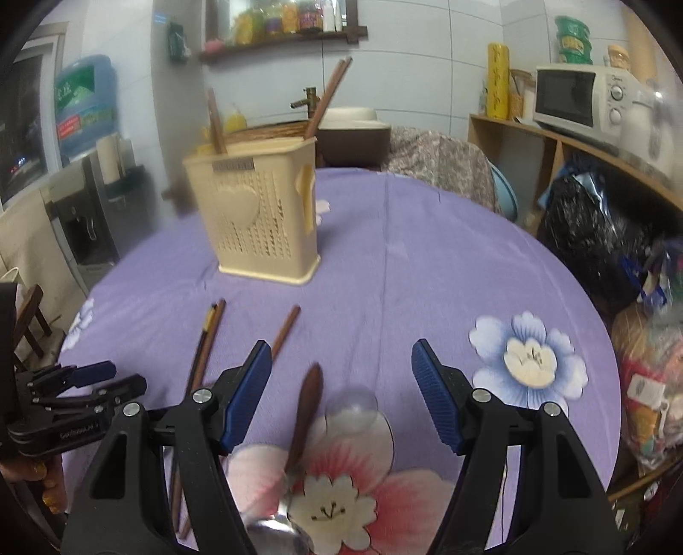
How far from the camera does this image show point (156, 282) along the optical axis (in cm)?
31.1

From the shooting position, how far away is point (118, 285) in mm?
308

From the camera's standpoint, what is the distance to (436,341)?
0.740ft

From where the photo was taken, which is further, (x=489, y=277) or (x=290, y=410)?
(x=489, y=277)

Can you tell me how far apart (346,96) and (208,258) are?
1.02 meters

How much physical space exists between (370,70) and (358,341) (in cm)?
117.2

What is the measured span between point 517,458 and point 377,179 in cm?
55.8

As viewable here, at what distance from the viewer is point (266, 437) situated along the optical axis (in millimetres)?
160

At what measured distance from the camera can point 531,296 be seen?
0.26m

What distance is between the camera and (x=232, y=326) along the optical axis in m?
0.25

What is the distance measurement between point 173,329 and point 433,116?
4.151 ft

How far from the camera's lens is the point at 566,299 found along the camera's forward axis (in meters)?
0.24

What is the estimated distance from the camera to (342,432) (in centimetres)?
16.4

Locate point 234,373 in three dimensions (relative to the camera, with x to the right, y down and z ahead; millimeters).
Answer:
(-40, 36, 87)

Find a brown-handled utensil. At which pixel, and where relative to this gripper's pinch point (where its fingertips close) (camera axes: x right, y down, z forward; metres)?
(305,410), offset (-0.027, 0.061, 0.043)

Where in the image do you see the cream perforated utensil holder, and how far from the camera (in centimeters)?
(260, 213), 25.1 centimeters

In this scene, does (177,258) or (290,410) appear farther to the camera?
(177,258)

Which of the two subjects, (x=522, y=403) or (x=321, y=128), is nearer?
(x=522, y=403)

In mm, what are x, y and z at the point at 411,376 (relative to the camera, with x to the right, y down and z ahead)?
(57, 82, 200)
